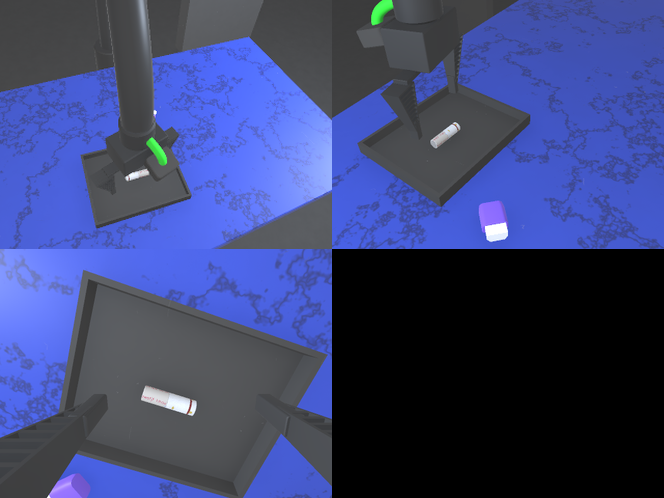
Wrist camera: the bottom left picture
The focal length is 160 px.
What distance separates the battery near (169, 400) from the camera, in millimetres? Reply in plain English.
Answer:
The battery near (169, 400) is at a depth of 145 mm.
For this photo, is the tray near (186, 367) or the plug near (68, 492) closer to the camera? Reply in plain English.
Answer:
In the depth comparison of the tray near (186, 367) and the plug near (68, 492), the closer one is the tray.
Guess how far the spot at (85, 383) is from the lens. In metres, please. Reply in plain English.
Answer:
The distance from the camera to the spot at (85, 383) is 0.158 m.
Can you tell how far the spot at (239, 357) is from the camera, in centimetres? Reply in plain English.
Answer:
The estimated depth of the spot at (239, 357) from the camera is 14.6 cm.
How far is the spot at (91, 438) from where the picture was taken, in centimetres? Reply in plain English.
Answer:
In camera coordinates, the spot at (91, 438) has a depth of 17.7 cm.
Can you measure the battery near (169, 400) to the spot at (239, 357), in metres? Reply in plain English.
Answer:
The straight-line distance between the battery near (169, 400) and the spot at (239, 357) is 0.075 m.
